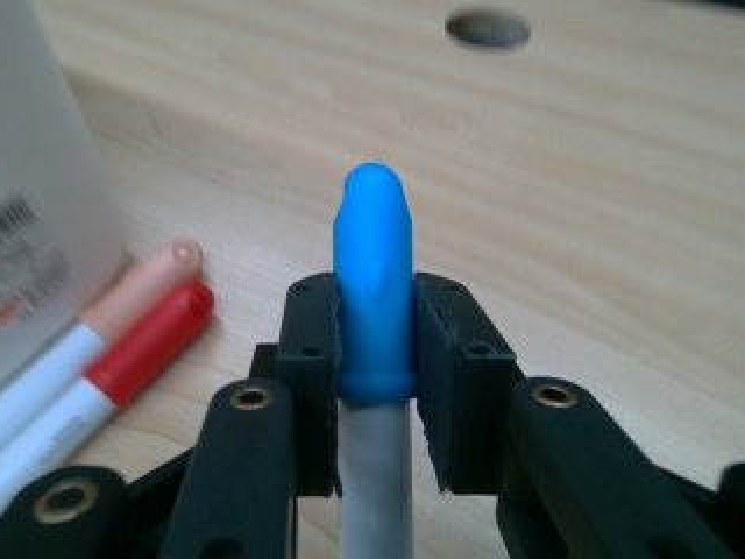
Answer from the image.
**Question:** If a pointer moved straight across the picture from right to left, would it pass the red cap at (129, 366) before the blue-capped marker at (371, 227)?
A. no
B. yes
**Answer:** A.

**Question:** A time-of-flight sensor at the camera times light round trips. Which gives the shorter round trip: the red cap at (129, 366) or the blue-capped marker at (371, 227)?
A. the red cap
B. the blue-capped marker
**Answer:** B.

**Question:** Seen from the camera, does reaching the red cap at (129, 366) from its left put the hand between the blue-capped marker at (371, 227) and the red cap at (129, 366)?
A. yes
B. no
**Answer:** B.

**Question:** If the camera were focused on the blue-capped marker at (371, 227), would switching to the red cap at (129, 366) mean focusing farther away?
A. yes
B. no
**Answer:** A.

